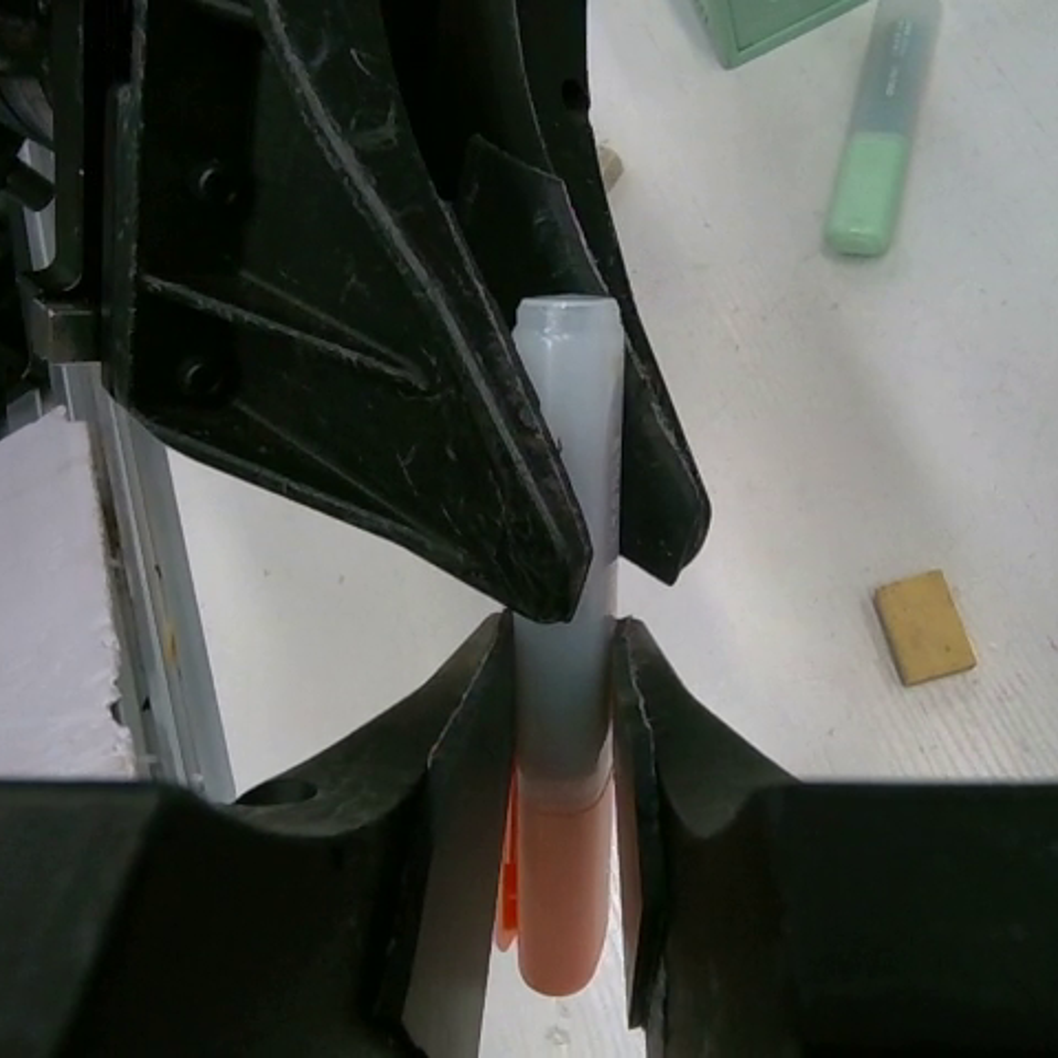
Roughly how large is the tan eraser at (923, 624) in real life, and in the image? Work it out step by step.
Actual size ≈ 3.2 cm
Endpoints: (908, 578), (940, 677)
Size in pixels = sqrt((940 - 908)^2 + (677 - 578)^2) = 104 px
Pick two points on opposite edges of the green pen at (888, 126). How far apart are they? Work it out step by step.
Actual size ≈ 2.2 cm
Endpoints: (855, 118), (912, 132)
Size in pixels = sqrt((912 - 855)^2 + (132 - 118)^2) = 59 px
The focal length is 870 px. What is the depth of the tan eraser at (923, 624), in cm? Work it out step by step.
Depth = focal length * actual size / size in pixels = 870 * 3.2 / 104 = 26.8 cm
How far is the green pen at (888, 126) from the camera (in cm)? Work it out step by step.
Depth = focal length * actual size / size in pixels = 870 * 2.2 / 59 = 32.4 cm
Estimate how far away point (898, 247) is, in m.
0.321
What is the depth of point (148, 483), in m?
0.403
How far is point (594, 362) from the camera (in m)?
0.118
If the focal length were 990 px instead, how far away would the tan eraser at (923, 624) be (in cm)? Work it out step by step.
Depth = focal length * actual size / size in pixels = 990 * 3.2 / 104 = 30.5 cm
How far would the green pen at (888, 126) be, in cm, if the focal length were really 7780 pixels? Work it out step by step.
Depth = focal length * actual size / size in pixels = 7780 * 2.2 / 59 = 290.1 cm
